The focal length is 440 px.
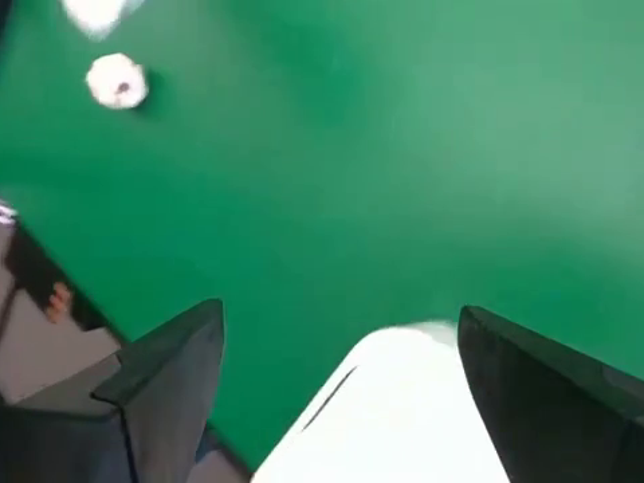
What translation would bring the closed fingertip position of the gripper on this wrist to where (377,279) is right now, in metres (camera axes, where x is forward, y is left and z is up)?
(0.174, -0.030, -0.006)

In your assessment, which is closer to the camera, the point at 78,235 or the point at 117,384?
the point at 117,384

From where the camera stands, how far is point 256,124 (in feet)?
1.05

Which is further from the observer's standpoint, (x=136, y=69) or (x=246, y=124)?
(x=136, y=69)

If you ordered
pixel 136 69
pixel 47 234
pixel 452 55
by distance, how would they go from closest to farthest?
pixel 452 55 < pixel 136 69 < pixel 47 234

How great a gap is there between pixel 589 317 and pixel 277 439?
0.22 m

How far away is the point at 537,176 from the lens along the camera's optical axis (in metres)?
0.24

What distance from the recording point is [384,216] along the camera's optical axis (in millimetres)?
281

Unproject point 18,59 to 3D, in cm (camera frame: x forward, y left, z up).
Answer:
(45.7, 33.1, 19.8)

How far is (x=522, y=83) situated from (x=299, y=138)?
142 millimetres

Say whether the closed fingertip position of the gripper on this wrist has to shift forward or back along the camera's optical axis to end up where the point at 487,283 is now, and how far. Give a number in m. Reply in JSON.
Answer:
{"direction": "forward", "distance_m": 0.145}

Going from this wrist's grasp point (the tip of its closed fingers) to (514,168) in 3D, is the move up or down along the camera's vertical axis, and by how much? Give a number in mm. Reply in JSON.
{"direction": "up", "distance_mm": 60}

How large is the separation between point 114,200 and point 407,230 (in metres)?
0.27

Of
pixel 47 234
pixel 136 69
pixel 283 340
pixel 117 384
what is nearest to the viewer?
pixel 117 384

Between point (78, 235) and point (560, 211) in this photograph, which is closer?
point (560, 211)

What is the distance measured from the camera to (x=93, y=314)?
0.42 metres

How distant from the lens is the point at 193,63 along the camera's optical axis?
1.138 feet

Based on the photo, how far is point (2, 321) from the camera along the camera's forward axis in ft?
6.63

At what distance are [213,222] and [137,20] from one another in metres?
0.20

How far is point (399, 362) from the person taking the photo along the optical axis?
0.662 ft

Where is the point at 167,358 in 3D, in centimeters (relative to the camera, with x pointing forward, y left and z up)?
(7.1, 2.6, -1.9)

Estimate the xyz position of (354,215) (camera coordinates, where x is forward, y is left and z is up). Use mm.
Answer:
(290, -21, 17)

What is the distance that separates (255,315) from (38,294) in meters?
1.98

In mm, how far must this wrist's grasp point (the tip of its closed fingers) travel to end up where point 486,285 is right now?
170

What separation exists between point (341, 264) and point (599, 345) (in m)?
0.15

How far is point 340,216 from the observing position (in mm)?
294

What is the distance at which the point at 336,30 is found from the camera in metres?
0.29
